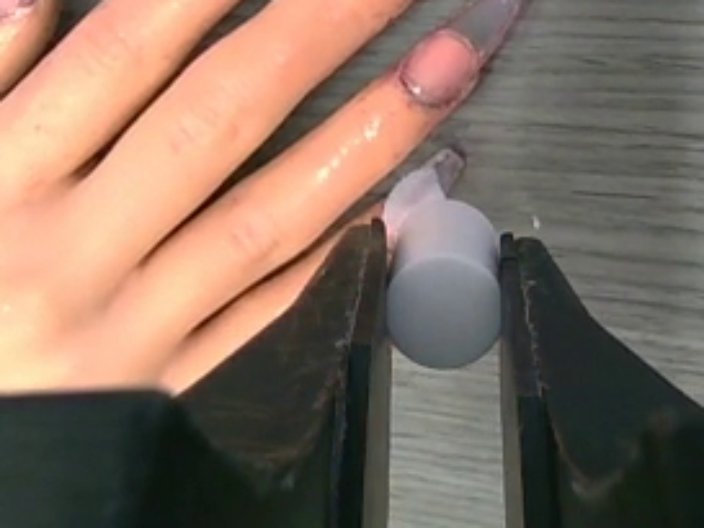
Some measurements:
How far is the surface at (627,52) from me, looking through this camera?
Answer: 0.157 m
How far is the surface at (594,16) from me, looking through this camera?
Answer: 0.158 m
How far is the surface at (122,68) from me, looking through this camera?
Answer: 0.169 m
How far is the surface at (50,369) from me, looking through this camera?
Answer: 0.185 m
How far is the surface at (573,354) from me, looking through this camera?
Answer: 0.096 m
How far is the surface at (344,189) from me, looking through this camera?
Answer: 0.168 m
